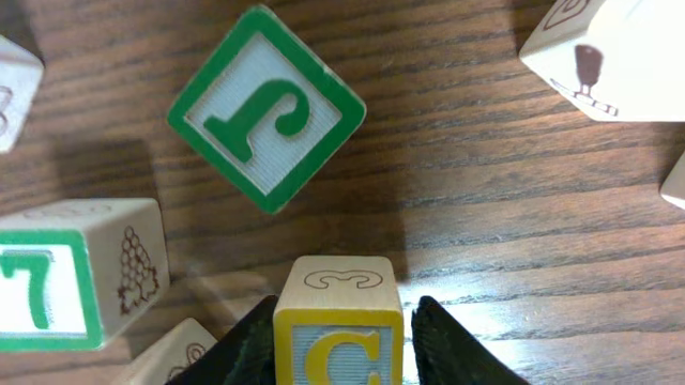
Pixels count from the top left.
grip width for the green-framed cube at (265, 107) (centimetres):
3.0
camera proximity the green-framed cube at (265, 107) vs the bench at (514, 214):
green-framed cube
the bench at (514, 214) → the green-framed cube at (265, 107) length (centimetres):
7.7
